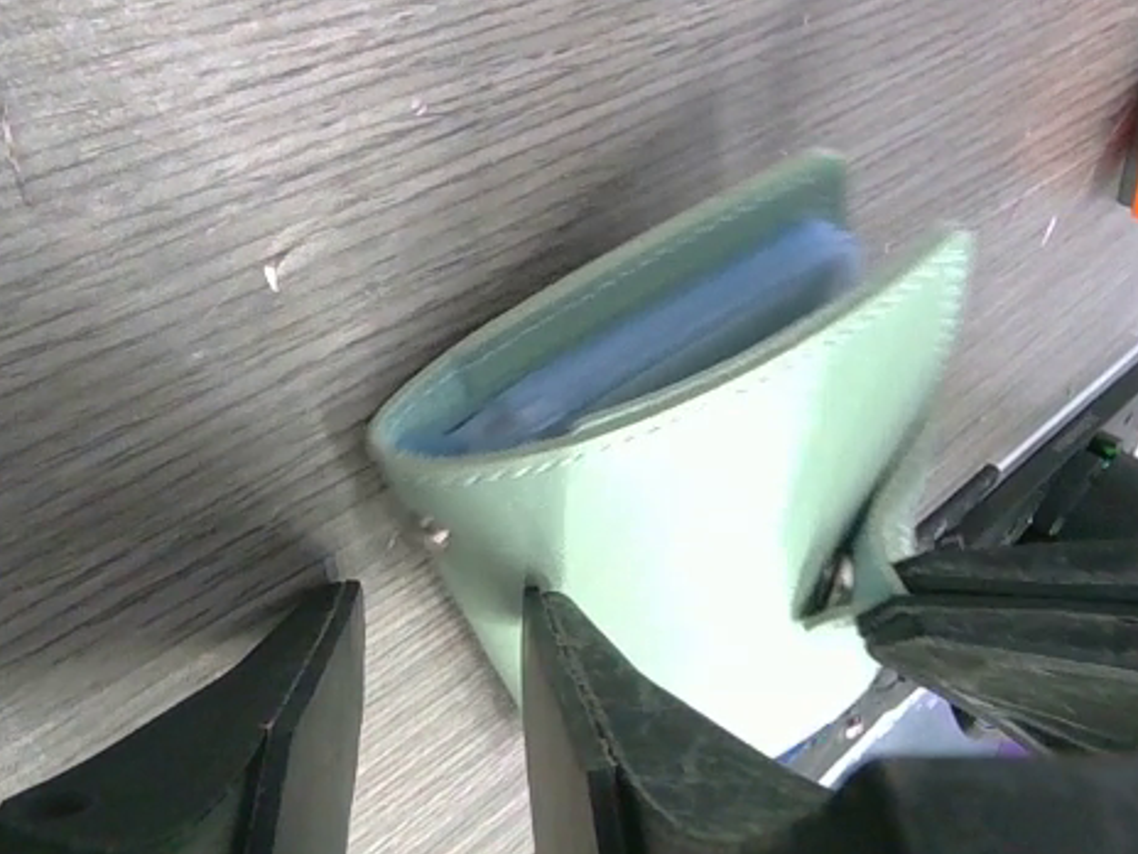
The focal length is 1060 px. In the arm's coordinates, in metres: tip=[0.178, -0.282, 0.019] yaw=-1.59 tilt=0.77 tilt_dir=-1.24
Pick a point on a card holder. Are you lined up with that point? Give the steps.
Card holder: pixel (680, 499)
Where the gripper would land if it went straight down: (387, 568)
Gap right in the picture ~ 0.021 m
Gap up in the picture ~ 0.021 m
Picture right, in the arm's axes = (cos(yaw), sin(yaw)) = (cos(-1.59), sin(-1.59)) = (-0.019, -1.000)
Picture up, in the arm's axes = (-sin(yaw), cos(yaw)) = (1.000, -0.019)
Move = gap right * picture right + gap up * picture up = 0.021 * (-0.019, -1.000) + 0.021 * (1.000, -0.019) = (0.021, -0.021) m
Target = tip + move = (0.178, -0.282) + (0.021, -0.021) = (0.199, -0.303) m
Length of the move = sqrt(0.021**2 + (-0.021)**2) = 0.030 m
Lined up (within 0.02 m)? 0.030 >= 0.02, so no
